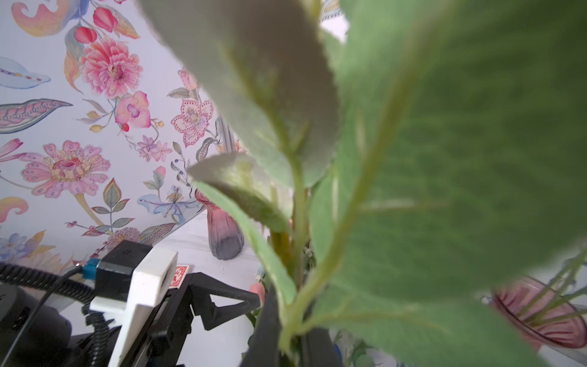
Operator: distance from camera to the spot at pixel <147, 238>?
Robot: Estimated at 28.4 in.
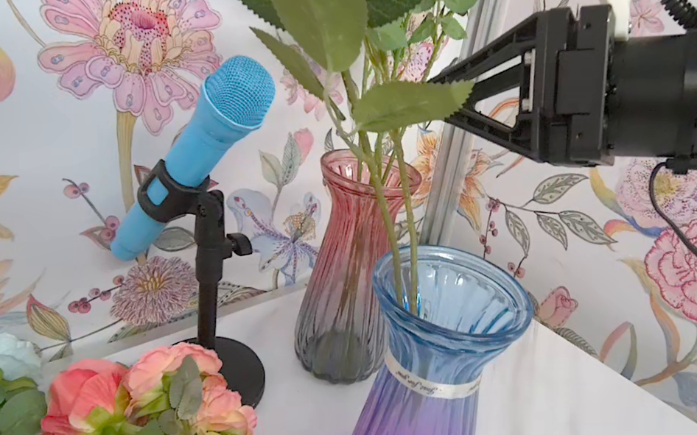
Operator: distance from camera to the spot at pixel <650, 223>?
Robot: Estimated at 24.1 in.
